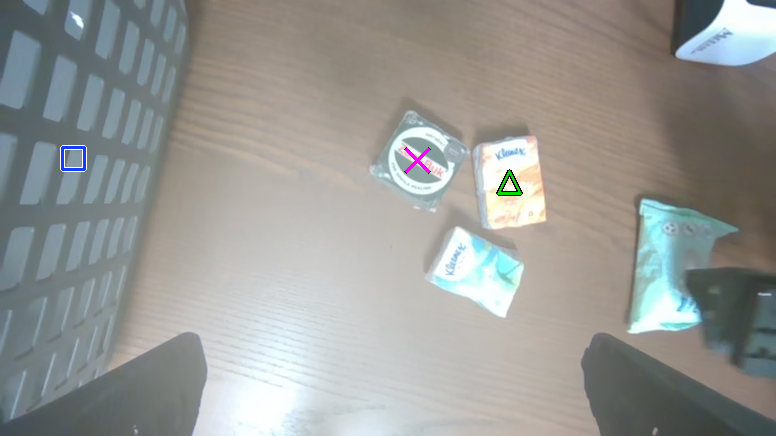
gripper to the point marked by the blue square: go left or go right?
Left.
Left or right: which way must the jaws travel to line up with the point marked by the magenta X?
Right.
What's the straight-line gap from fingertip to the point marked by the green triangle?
10.3 inches.
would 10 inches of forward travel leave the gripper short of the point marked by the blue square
Nope.
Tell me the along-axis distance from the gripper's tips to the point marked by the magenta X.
9.5 inches.
